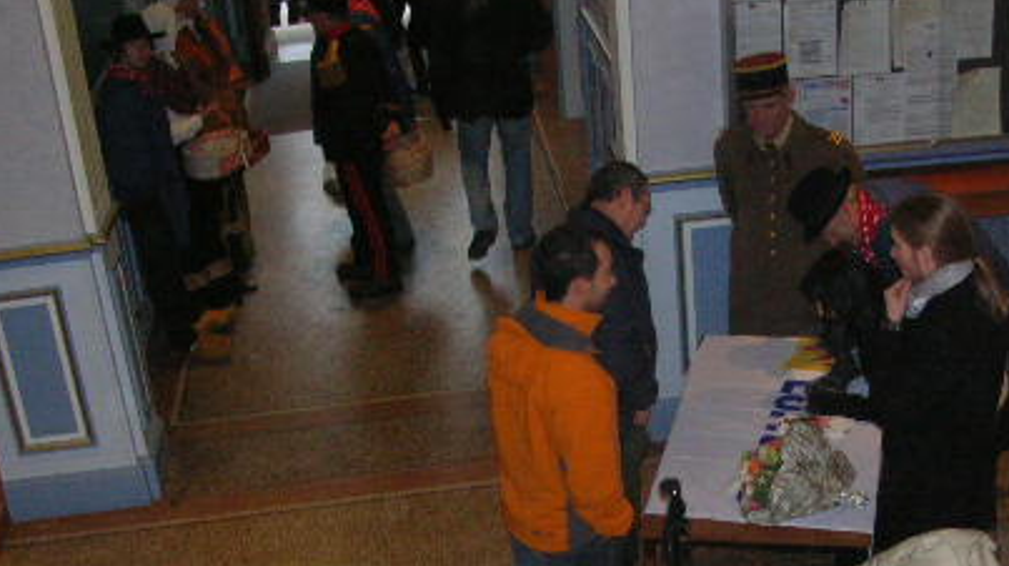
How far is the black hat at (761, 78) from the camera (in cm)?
607.3
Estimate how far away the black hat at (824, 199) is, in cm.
566.1
